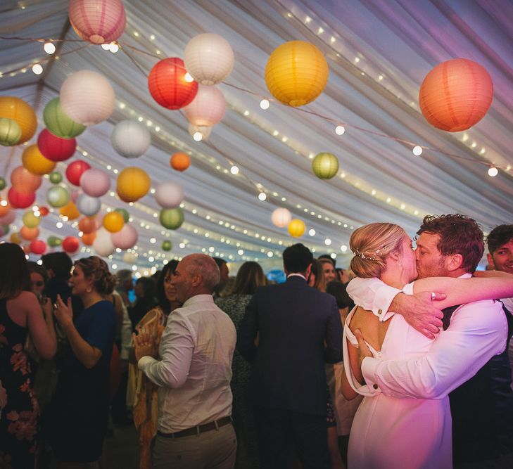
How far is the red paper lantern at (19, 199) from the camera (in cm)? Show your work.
Edges: (7, 197), (35, 197)
True size ~ 36.0 cm
Apparent size = 35 - 7 = 28 px
Focal length ~ 460 px
Depth = focal length * true size / apparent size = 460 * 36.0 / 28 = 591.4 cm
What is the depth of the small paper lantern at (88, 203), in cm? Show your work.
Edges: (76, 205), (101, 205)
True size ~ 32.3 cm
Apparent size = 101 - 76 = 25 px
Depth = focal length * true size / apparent size = 460 * 32.3 / 25 = 594.3 cm
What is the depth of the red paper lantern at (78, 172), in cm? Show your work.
Edges: (83, 160), (69, 182)
True size ~ 30.5 cm
Apparent size = sqrt((83 - 69)**2 + (182 - 160)**2) = 26 px
Depth = focal length * true size / apparent size = 460 * 30.5 / 26 = 539.6 cm
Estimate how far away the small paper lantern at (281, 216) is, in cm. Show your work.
Edges: (271, 217), (291, 217)
True size ~ 29.2 cm
Apparent size = 291 - 271 = 20 px
Depth = focal length * true size / apparent size = 460 * 29.2 / 20 = 671.6 cm
